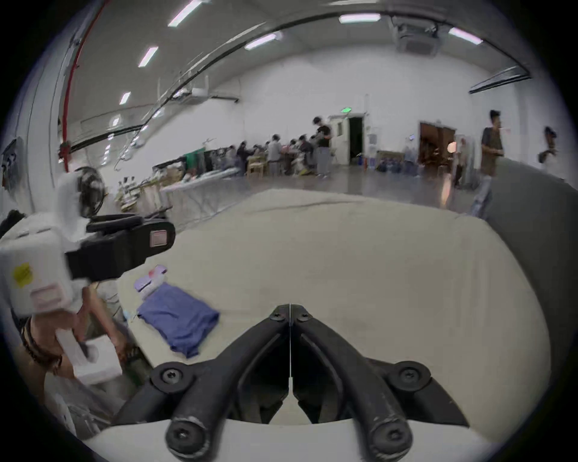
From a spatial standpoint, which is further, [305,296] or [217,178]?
[217,178]

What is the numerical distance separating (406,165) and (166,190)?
250.12 inches

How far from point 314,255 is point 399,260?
0.33m

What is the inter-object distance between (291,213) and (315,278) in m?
0.55

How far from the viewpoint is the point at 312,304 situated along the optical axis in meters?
0.44

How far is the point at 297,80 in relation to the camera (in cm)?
539.9

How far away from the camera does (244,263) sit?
63.0 centimetres

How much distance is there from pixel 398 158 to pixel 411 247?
19.712ft

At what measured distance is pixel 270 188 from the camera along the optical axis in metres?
3.77

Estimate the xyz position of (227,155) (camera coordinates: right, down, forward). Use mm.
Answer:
(-2338, -2884, 5803)

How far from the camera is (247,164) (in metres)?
5.55

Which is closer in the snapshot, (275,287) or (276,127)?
(275,287)

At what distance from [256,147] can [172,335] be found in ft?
25.09

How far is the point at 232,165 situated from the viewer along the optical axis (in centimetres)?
584.7

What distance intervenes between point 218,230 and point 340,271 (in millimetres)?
679

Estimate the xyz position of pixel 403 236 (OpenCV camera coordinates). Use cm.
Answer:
(53.3, 2.4, 68.1)

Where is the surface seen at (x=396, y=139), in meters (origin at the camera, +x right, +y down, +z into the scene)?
(3.964, -3.398, 4.929)

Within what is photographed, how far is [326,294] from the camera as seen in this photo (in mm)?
466

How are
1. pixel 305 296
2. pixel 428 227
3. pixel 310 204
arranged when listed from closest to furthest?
pixel 305 296
pixel 428 227
pixel 310 204

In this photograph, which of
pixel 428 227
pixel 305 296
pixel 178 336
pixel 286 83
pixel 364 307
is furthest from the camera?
pixel 286 83

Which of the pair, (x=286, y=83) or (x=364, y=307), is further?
(x=286, y=83)

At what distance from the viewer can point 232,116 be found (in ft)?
24.80

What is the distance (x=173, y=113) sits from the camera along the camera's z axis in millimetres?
7104
